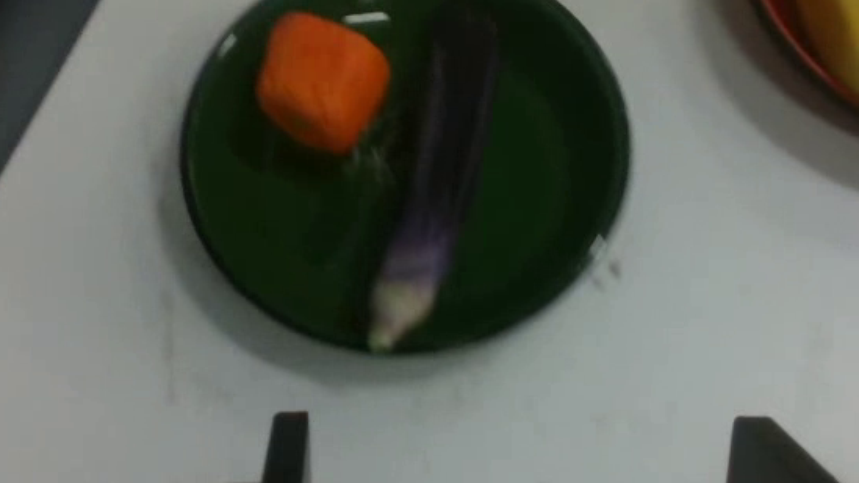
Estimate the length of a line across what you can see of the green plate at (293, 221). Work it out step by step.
Actual size ≈ 21.6 cm
Edge pixels: (182, 151), (628, 151)
Size in pixels = 628 − 182 = 446 px
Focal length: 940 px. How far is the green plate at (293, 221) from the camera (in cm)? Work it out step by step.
Distance = focal length × actual size / size in pixels = 940 × 21.6 / 446 = 45.5 cm
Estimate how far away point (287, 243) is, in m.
0.468
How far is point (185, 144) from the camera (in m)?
0.468
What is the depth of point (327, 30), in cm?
45.6
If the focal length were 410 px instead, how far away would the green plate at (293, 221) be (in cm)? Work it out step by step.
Distance = focal length × actual size / size in pixels = 410 × 21.6 / 446 = 19.9 cm
